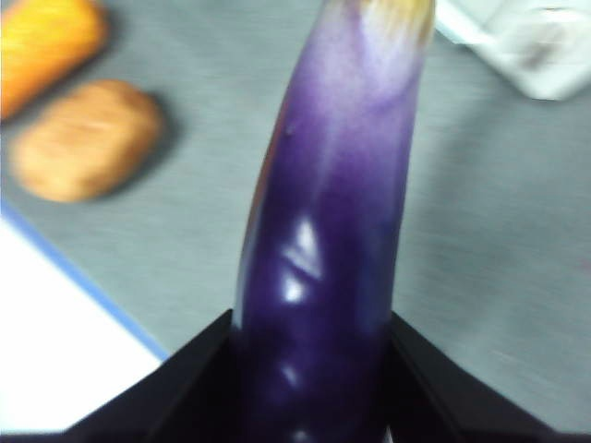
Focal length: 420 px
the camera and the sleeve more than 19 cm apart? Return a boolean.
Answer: This image doesn't seem to have a sleeve in it.
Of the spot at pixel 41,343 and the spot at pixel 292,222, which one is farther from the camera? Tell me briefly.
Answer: I think the spot at pixel 41,343.
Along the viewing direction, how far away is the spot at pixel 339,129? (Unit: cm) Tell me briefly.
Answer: Around 8.2 cm.
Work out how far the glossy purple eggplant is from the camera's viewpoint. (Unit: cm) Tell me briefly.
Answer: The glossy purple eggplant sits about 8.0 cm away.
